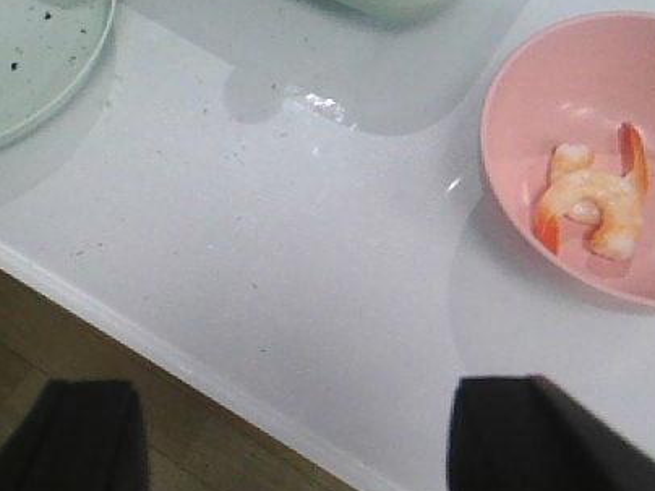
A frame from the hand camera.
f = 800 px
From the look of it, the point at [234, 146] is 382 millimeters from the camera.
The distance between the camera and the point at [543, 415] comes out to 100 millimeters.
Going straight from the point at [234, 146] to the point at [569, 99] covers 157 millimeters.
The distance between the camera and the point at [401, 277] comes out to 363 millimeters.
From the lens, the point at [595, 242] is about 356 millimeters away.
